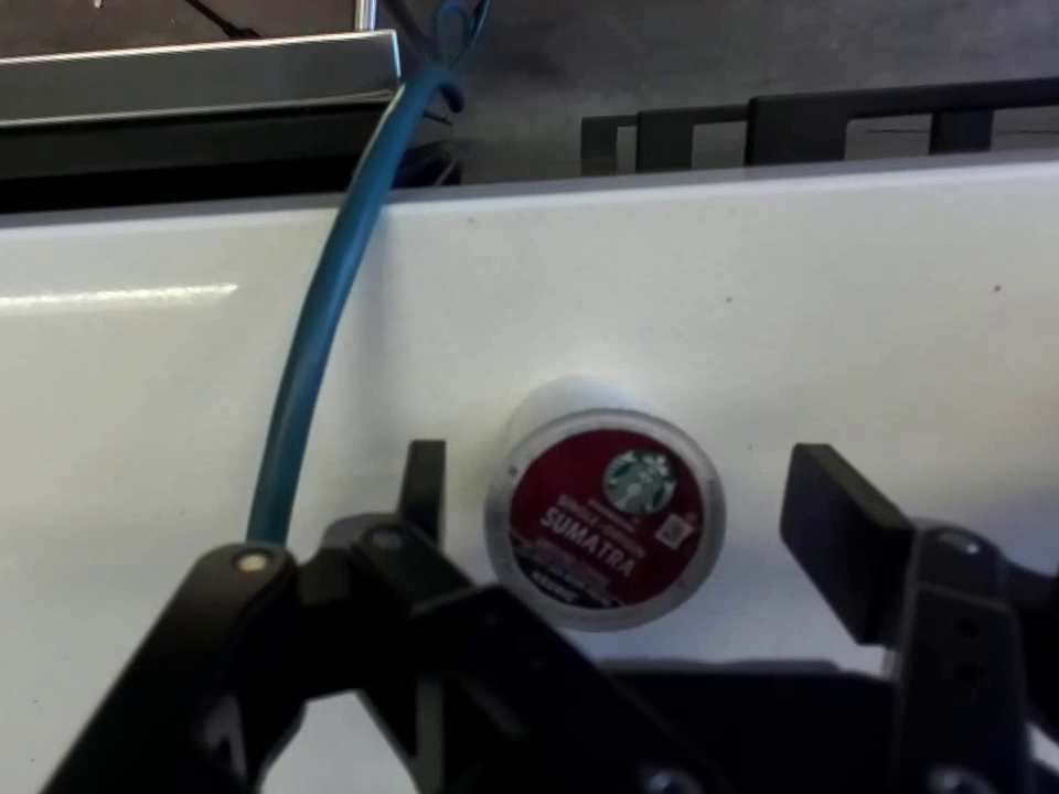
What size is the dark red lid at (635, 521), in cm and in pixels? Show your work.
Real span: about 4.9 cm
Edge pixels: (485, 521), (724, 521)
Span in the image = 724 - 485 = 239 px
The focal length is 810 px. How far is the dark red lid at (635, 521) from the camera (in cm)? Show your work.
Distance from the camera = focal length * real span / span in the image = 810 * 4.9 / 239 = 16.6 cm
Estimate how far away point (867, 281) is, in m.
0.189
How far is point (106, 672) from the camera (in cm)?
22.7
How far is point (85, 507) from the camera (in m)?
0.211
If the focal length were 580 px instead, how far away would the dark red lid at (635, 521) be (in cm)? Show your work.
Distance from the camera = focal length * real span / span in the image = 580 * 4.9 / 239 = 11.9 cm
